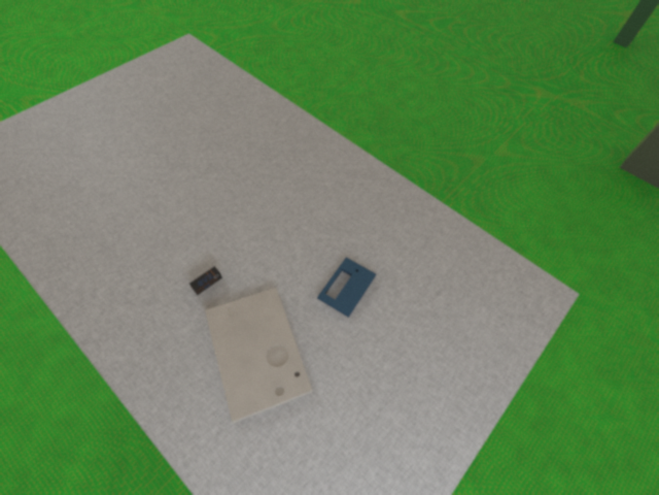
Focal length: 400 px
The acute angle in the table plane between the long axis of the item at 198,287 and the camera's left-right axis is 43°.
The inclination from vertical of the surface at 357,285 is 90°.
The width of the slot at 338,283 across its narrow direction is 2cm.
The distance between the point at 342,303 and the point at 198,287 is 26cm.
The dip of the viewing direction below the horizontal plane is 58°.
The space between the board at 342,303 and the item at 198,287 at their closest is 19cm.
